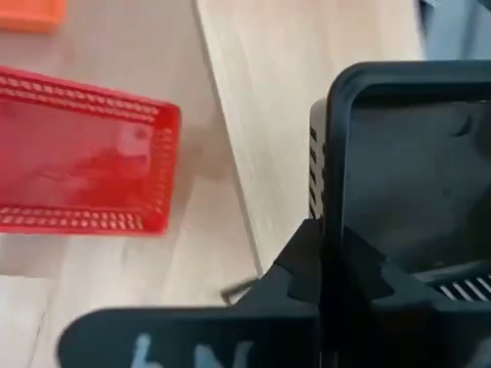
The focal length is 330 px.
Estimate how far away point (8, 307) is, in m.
0.271
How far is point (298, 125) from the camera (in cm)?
22.9
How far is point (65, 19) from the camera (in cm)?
27.8
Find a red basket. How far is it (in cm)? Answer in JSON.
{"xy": [69, 143], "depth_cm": 28.2}
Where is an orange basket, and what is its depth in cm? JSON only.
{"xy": [35, 15], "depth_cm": 26.0}
